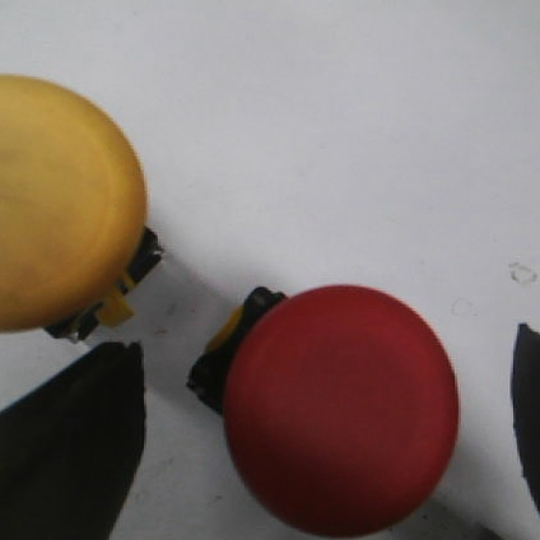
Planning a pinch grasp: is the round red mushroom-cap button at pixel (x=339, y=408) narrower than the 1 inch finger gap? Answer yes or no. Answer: no
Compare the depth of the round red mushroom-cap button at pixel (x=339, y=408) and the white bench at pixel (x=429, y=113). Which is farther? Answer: white bench
